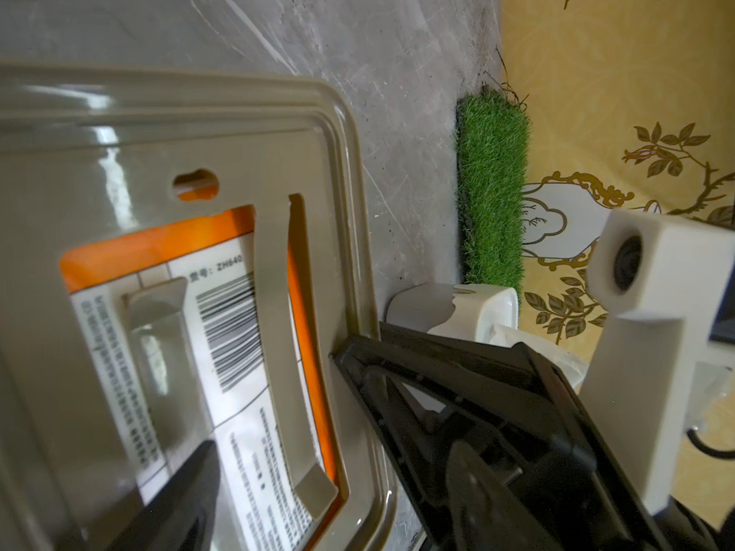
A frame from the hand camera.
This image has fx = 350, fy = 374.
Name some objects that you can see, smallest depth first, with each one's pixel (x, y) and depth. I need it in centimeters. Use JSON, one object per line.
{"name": "white plastic container", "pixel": [485, 314], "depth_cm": 28.9}
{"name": "green artificial grass mat", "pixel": [493, 132], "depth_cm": 47.7}

